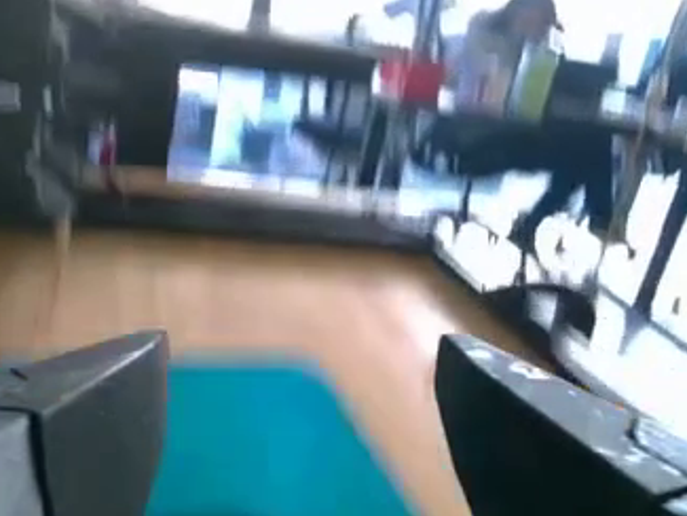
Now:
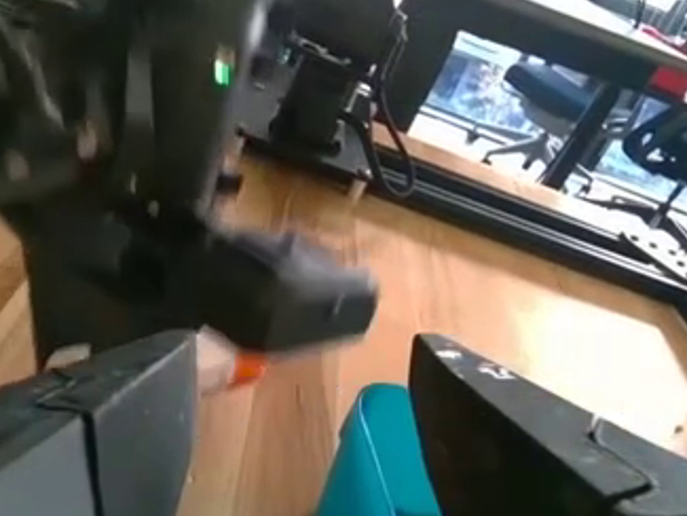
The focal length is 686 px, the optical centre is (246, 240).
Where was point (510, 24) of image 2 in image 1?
[227, 48]
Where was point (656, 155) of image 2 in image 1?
[440, 160]
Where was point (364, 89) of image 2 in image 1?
[53, 124]
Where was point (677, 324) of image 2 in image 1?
[435, 277]
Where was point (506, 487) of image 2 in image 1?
on the gripper
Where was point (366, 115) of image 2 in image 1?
[66, 151]
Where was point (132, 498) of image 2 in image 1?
on the gripper
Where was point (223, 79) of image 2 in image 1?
moved
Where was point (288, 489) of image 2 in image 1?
out of view
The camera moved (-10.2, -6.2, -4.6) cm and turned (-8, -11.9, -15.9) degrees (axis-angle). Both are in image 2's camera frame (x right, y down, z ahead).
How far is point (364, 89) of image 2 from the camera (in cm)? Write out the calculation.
In image 1: (53, 124)
Lens distortion: small
With the camera's turn undone = (53, 124) rotated by (8, 11.9, 15.9) degrees = (247, -1)
Disparity in x = 247 - 364 = -117 px
Pixels from centre = 247 - 246 = 1 px
Depth = (focal length * move right - pixels from centre * move ahead) / disparity = (686 * (-10.2) - 1 * (-4.6)) / (-117) = (-6997.2 - (-4.6)) / (-117) = -6992.6 / (-117) = 59.8 cm
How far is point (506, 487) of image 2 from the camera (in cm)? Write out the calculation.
In image 1: it moves with the camera, so can't triangulate
Depth by eye ≈ 7.5 cm
